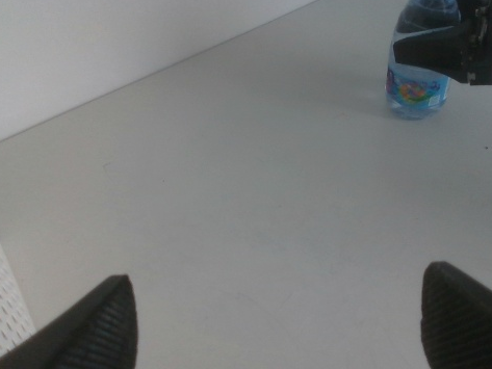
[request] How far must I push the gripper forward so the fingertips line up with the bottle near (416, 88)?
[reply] 378 mm
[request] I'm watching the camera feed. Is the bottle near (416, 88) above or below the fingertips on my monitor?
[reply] above
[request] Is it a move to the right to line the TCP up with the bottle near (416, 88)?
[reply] yes
